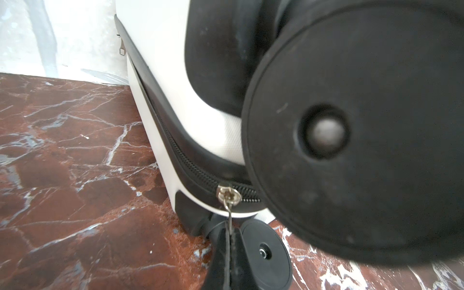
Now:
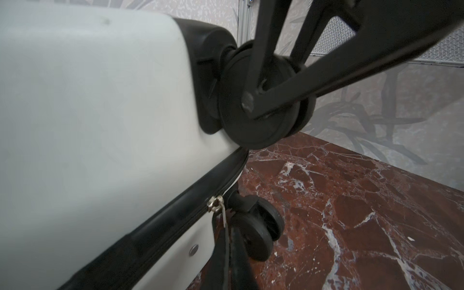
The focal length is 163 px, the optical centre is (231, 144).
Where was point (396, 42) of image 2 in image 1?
moved
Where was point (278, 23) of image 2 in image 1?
moved
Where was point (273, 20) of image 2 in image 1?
moved
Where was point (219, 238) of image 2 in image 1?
on the gripper
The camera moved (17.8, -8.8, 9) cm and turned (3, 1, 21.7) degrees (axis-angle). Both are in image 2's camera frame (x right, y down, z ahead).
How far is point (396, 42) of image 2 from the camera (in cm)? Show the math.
Same point in image 1: it moved, so can't triangulate
Depth ≈ 4.1 cm
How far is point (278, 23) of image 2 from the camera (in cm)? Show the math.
Same point in image 1: it moved, so can't triangulate
Depth ≈ 7.3 cm
